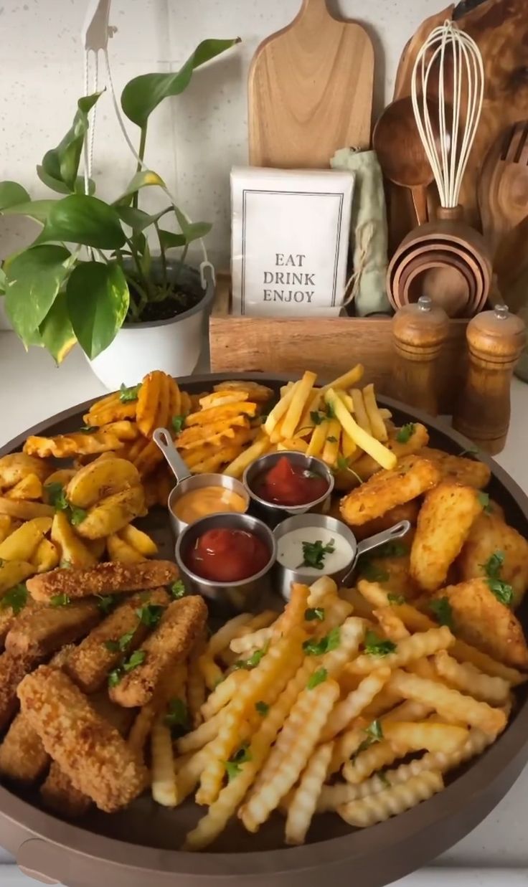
Question: Please tell me how long the breaded fish stick at x=102, y=580 is.
(A) 21.9cm (B) 10.0cm
Answer: (B)

Question: I'm about to grab the small metal sauce cup at x=336, y=530. How wide is it?
(A) 7.7cm (B) 4.9cm
Answer: (B)

Question: Using depth, how far is the crinkle cut french fry at x=244, y=703 from the small metal sauce cup at x=336, y=530?
(A) 83.1cm (B) 38.4cm (C) 17.7cm (D) 8.2cm
Answer: (C)

Question: Can you estimate how wide the crinkle cut french fry at x=244, y=703 actually is? Use cm.
Answer: 1.4cm.

